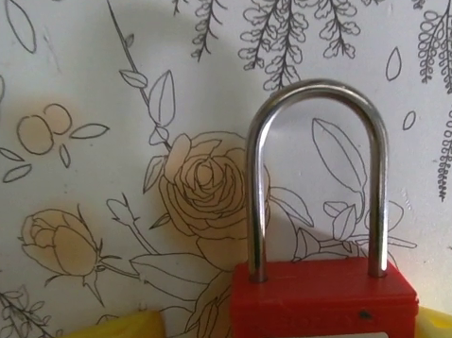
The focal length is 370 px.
(1) If the robot must leave behind whichever item appears nearer the top of the photo, which of the padlock at <322, 329> or the shackle at <304, 90> does it take?
Solution: The padlock.
(2) If you stood in front of the camera looking at it, would the shackle at <304, 90> be on your right?
Solution: No.
(3) Suppose a camera move to centre the shackle at <304, 90> is too large. Which side of centre will the shackle at <304, 90> end up on, left or right?
Solution: Left.
(4) In image coordinates where y increases downward, which object has the bigger y value: the padlock at <322, 329> or the shackle at <304, 90>?
Solution: The padlock.
